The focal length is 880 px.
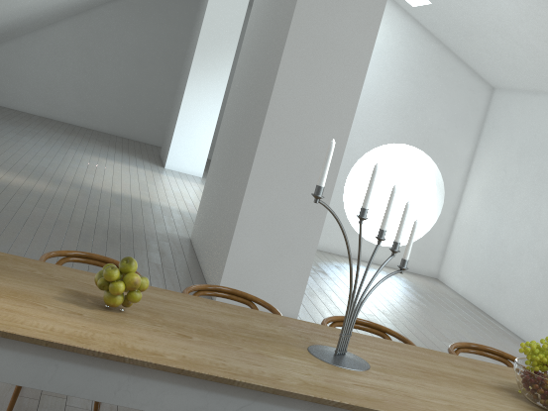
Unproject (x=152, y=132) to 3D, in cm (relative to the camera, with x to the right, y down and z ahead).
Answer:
(-276, -166, 1977)

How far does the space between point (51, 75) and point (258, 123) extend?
13045 millimetres

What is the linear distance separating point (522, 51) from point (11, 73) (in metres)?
12.9

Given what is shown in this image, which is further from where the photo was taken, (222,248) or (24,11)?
(24,11)

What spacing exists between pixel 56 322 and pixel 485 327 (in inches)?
277

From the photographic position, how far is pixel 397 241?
3691 mm

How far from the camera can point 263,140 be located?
7023 millimetres

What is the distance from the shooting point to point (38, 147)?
45.9ft

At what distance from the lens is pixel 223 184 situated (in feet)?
27.3

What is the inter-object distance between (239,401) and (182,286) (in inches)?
177

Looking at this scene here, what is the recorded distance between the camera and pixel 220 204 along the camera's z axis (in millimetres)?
8204

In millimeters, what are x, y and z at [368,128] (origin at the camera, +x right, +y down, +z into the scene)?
(1207, -994, 11290)

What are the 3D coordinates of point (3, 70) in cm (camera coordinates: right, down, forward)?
(-592, -295, 1901)

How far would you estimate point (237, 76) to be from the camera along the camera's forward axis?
30.3 ft

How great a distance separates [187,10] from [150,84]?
1857 mm

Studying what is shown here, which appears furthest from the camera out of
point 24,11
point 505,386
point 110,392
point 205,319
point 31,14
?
point 31,14

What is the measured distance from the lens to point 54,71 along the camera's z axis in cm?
1919

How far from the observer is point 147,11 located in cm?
1931

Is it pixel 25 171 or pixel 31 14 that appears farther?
pixel 31 14

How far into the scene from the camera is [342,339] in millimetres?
3588

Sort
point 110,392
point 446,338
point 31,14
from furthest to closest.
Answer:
point 31,14 → point 446,338 → point 110,392

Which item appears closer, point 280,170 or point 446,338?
point 280,170

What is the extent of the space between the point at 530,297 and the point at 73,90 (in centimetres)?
1277
